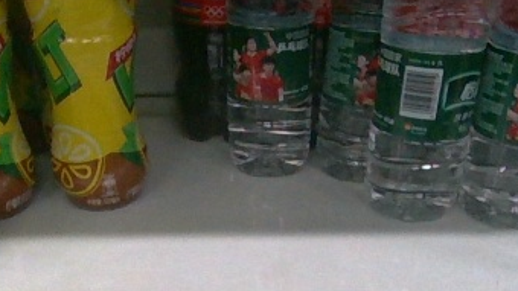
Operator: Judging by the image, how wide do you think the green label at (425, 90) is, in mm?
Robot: 58 mm
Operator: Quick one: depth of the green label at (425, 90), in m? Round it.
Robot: 0.37 m
